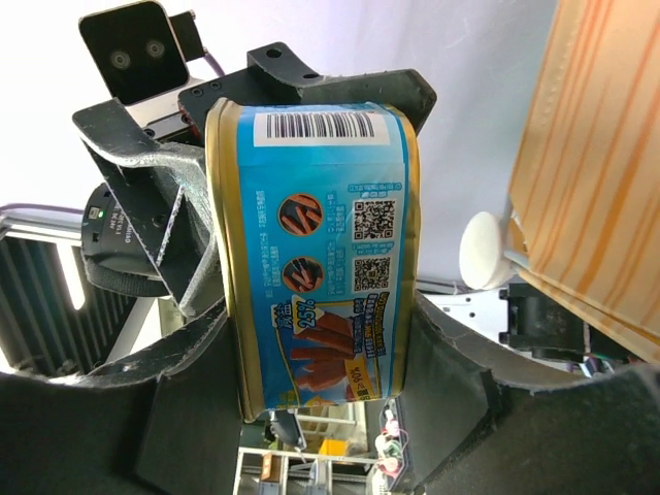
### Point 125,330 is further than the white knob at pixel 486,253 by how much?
337.2 cm farther.

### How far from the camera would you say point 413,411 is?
Estimated at 10.2 cm.

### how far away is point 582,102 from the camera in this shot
The camera is 13.3 cm from point 582,102.

